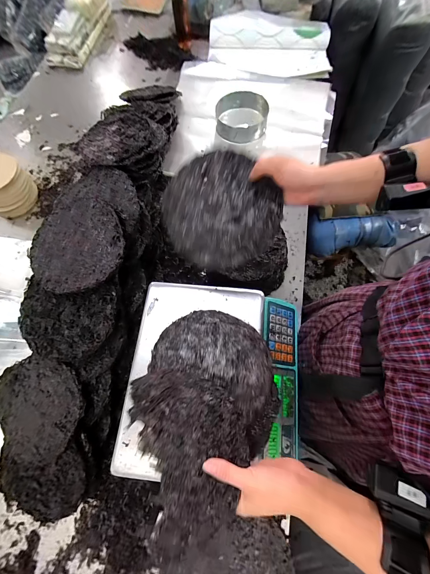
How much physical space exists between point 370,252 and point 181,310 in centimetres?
145.5

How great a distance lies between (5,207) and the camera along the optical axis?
738 mm

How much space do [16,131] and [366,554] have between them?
1.408 m

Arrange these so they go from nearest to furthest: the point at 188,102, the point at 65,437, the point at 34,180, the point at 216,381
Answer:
1. the point at 216,381
2. the point at 65,437
3. the point at 34,180
4. the point at 188,102

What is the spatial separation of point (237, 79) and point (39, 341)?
115.3 cm

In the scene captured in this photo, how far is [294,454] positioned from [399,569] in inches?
8.79

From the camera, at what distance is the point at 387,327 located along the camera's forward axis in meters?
0.273

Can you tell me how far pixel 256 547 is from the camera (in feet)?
1.233

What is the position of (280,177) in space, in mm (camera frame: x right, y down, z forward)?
(101, -169, 371)

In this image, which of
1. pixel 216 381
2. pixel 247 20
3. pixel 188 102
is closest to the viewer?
pixel 216 381

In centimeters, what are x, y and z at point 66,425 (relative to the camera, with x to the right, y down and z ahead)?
(-28.4, 26.5, 45.7)

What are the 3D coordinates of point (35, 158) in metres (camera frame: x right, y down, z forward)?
(-0.650, -0.464, 0.864)

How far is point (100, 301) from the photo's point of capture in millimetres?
478

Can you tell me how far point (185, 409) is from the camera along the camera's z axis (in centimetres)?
34.0

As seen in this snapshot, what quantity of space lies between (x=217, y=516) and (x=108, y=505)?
0.358m

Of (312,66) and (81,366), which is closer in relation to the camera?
(81,366)

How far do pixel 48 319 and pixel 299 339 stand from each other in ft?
1.758

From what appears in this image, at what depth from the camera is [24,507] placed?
49.0cm

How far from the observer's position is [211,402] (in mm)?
344

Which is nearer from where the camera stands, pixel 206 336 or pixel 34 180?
pixel 206 336

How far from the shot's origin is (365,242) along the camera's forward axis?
956 mm

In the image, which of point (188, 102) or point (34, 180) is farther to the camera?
point (188, 102)

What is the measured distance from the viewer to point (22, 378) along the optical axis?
1.604 ft
